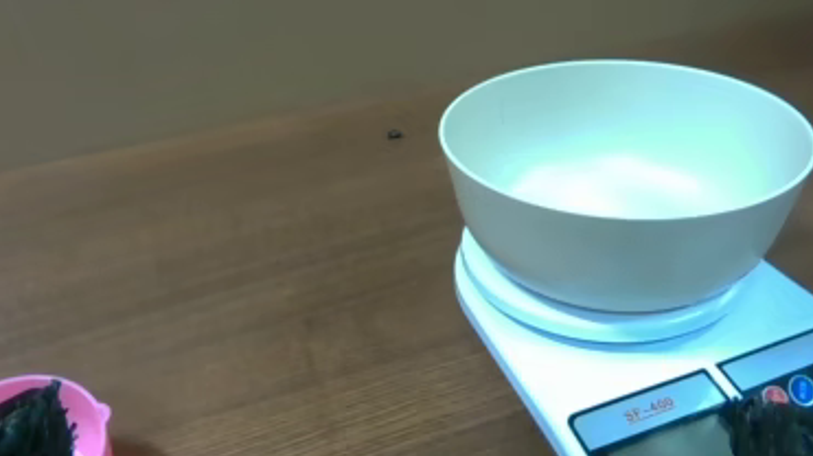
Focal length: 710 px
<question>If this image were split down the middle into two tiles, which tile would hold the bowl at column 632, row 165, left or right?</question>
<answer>right</answer>
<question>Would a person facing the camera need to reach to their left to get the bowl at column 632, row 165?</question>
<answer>yes</answer>
